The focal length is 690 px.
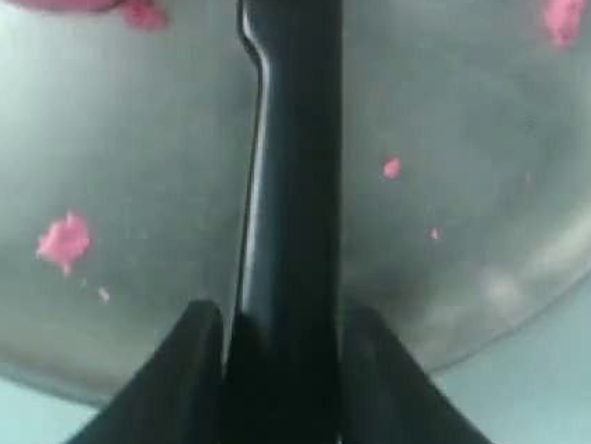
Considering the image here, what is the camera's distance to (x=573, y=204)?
0.582ft

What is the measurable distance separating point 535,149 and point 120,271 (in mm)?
111

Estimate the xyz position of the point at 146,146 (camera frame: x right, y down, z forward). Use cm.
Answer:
(-3.8, -1.9, 17.7)

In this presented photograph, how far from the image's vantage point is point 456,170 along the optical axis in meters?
0.177

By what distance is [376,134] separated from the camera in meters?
0.176

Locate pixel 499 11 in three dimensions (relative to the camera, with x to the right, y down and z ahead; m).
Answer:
(0.051, -0.052, 0.173)

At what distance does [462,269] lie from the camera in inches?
7.07

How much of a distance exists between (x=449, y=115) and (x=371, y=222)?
0.110 ft

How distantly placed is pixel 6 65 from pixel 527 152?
13.4 centimetres

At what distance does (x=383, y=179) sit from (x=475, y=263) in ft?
0.105

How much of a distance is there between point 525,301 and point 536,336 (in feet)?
0.049

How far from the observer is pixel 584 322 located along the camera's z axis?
185mm

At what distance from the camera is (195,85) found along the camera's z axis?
175mm

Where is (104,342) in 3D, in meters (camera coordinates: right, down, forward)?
(-0.050, 0.031, 0.180)

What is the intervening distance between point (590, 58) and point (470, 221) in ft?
0.164

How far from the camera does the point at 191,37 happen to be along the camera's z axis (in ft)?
0.570

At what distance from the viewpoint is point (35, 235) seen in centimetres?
18.0

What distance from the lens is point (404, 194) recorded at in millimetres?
178
